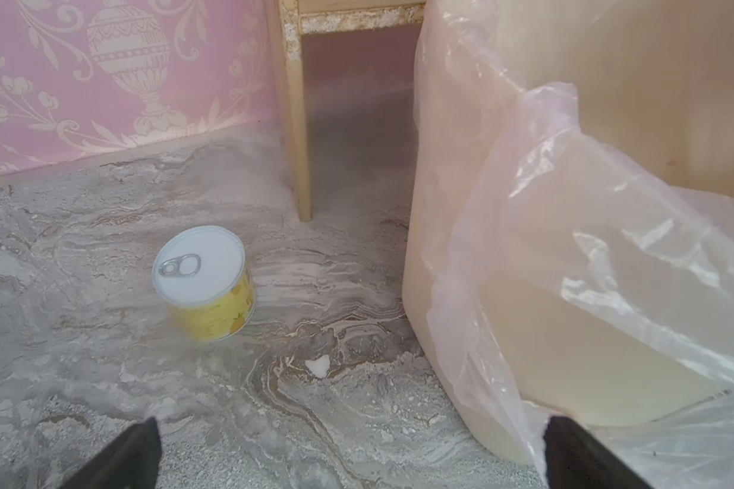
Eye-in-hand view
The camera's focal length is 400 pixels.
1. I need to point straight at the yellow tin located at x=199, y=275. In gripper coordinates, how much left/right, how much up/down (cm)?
left: 12.5 / down: 10.4
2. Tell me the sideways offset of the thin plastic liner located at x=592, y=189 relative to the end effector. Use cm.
right: 6.8
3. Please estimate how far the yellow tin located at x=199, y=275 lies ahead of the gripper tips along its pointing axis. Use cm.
20.9
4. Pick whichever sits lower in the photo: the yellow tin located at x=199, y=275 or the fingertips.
the fingertips
